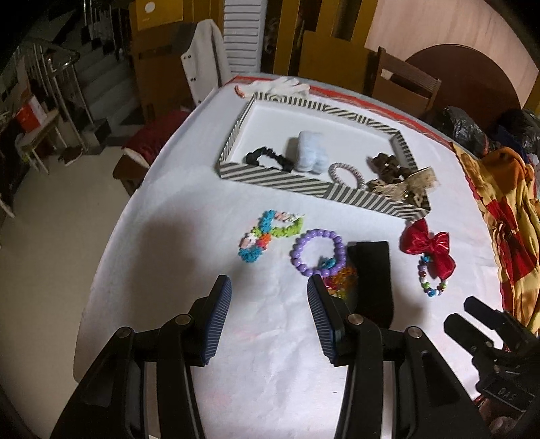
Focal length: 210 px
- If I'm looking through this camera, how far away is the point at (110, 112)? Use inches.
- 55.4 inches
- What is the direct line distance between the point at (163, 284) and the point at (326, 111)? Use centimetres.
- 42.2 centimetres
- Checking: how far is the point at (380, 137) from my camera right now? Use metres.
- 0.391 metres
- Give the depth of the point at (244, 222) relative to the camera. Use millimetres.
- 256 millimetres
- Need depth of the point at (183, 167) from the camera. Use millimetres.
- 292 millimetres
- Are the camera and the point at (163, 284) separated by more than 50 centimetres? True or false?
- false
